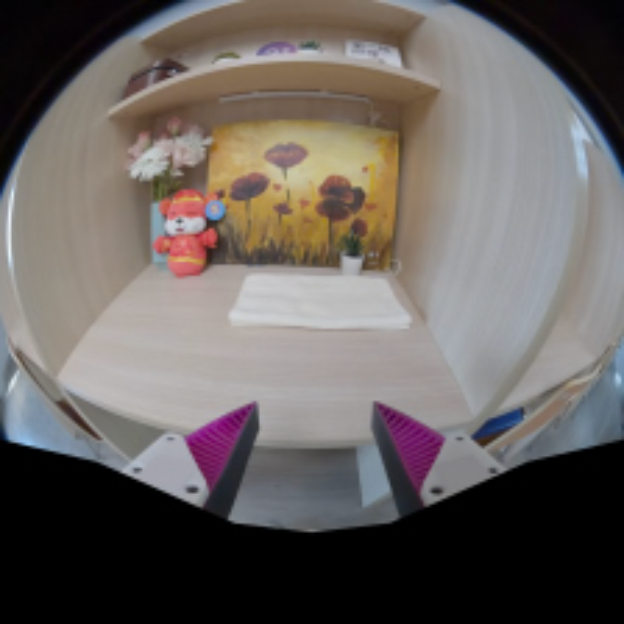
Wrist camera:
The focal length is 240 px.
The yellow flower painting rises 37.0 cm from the table.
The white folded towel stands 2.4 cm high.
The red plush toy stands 19.8 cm high.
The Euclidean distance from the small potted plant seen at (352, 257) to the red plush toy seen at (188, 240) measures 40.4 cm.
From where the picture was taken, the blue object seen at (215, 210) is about 53.4 cm away.
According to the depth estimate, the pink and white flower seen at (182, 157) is 43.8 cm from the camera.
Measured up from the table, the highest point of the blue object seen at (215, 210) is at 17.2 cm.
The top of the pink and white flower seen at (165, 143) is 37.3 cm above the table.
